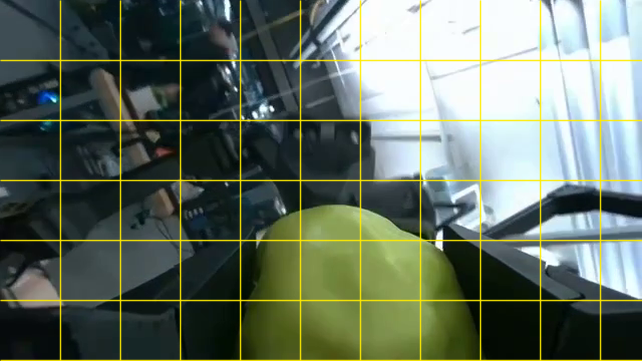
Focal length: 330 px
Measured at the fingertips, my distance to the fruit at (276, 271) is 35 millimeters.
